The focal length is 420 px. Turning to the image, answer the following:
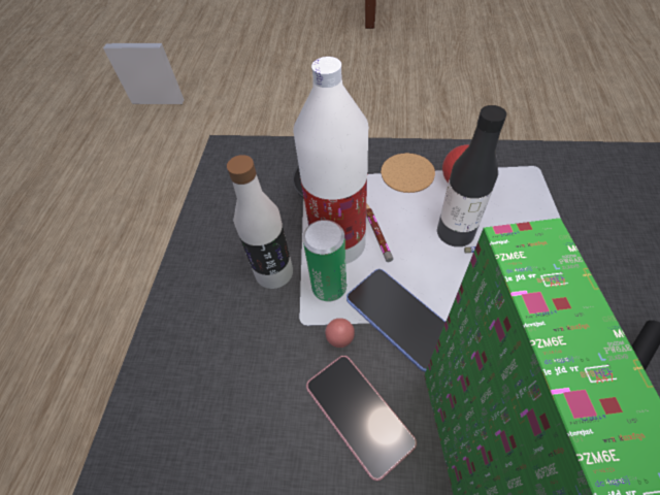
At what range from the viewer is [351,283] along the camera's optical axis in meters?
0.638

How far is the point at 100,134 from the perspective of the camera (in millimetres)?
2063

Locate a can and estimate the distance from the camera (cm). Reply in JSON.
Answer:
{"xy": [326, 259], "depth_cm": 52.4}

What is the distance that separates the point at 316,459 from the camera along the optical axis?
0.504m

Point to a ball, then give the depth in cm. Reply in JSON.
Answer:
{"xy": [339, 332], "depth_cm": 55.4}

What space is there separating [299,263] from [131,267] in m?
1.173

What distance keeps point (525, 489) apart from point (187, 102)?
227.5 cm

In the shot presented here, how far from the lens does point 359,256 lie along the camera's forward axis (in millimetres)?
663

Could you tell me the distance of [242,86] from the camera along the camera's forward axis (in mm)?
2226

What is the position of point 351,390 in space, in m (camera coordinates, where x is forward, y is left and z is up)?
(0.540, -0.027, -0.184)

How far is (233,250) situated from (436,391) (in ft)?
1.249

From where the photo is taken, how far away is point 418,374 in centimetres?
55.5

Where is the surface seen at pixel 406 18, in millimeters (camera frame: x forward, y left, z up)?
(2523, -459, 1373)

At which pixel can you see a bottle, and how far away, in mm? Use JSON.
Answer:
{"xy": [259, 226], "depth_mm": 523}

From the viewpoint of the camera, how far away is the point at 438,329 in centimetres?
57.9

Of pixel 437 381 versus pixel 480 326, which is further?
pixel 437 381

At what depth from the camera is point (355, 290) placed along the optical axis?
0.621 meters

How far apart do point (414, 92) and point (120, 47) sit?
1.410m

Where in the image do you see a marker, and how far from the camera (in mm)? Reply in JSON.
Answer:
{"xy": [378, 235], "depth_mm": 670}
